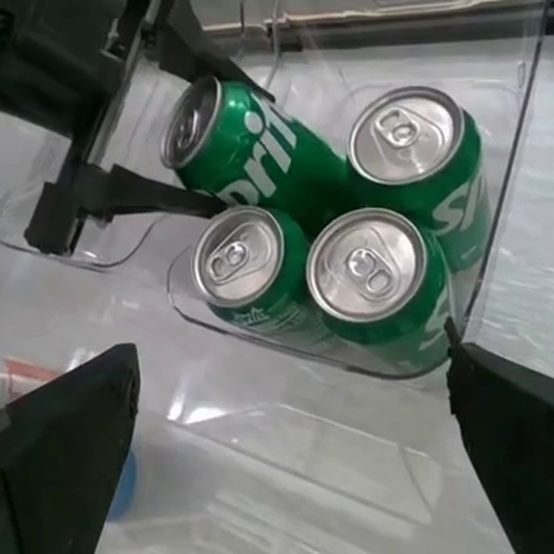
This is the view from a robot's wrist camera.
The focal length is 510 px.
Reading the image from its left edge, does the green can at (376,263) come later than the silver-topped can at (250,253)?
Yes

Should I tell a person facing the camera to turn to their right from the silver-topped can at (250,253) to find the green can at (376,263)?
No

